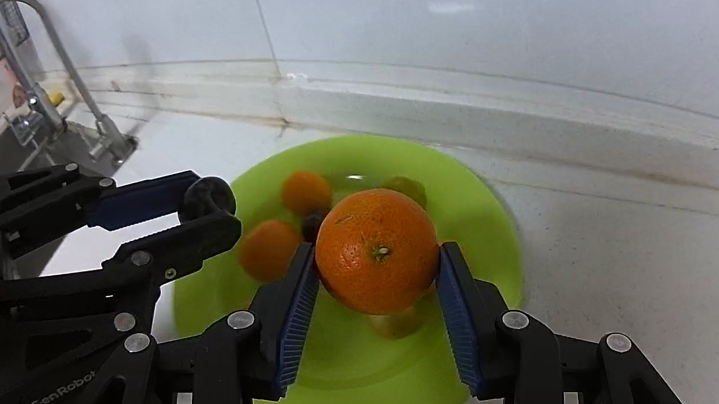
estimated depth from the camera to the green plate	15.5 cm
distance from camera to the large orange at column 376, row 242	10.1 cm
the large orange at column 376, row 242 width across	3.8 cm
